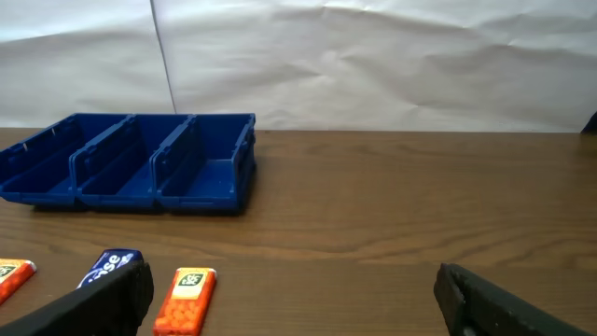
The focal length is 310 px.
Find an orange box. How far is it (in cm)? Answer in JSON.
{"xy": [181, 316], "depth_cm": 24.8}
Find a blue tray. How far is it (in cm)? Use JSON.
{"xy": [104, 161], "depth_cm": 40.3}
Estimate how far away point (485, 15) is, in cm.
48.7
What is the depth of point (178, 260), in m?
0.322
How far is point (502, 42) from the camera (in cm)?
50.6
